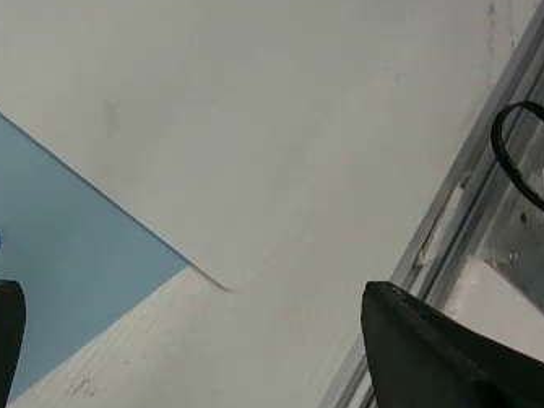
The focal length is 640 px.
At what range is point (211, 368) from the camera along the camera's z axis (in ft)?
1.016

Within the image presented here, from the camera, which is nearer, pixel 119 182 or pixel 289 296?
pixel 119 182

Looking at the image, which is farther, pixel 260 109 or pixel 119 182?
pixel 260 109

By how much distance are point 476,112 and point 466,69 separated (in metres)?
0.028

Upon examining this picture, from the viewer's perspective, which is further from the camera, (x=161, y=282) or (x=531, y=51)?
(x=531, y=51)

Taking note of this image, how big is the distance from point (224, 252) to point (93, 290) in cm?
6.9

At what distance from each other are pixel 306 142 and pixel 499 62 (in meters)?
0.163

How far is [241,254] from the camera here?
32.2 centimetres

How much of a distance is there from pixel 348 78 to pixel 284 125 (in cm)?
5.2

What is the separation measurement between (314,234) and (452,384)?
0.251 metres

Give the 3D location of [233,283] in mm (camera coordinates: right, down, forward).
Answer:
(-20, 40, 319)

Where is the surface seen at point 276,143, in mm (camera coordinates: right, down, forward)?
(2, -32, 338)

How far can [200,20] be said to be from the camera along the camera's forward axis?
0.321 meters

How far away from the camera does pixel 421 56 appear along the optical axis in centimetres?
39.5

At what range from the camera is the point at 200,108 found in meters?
0.317

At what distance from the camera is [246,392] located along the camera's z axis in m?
0.318

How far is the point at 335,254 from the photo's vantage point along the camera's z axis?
0.352 m

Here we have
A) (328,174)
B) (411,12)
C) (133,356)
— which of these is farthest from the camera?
(411,12)

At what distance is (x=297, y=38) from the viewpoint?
1.148 ft

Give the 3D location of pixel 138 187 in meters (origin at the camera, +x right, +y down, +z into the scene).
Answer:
(-0.063, -0.008, 0.297)

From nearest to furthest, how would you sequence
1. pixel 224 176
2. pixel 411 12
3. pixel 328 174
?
pixel 224 176, pixel 328 174, pixel 411 12

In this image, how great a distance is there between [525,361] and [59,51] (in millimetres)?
249

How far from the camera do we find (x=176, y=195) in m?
0.307
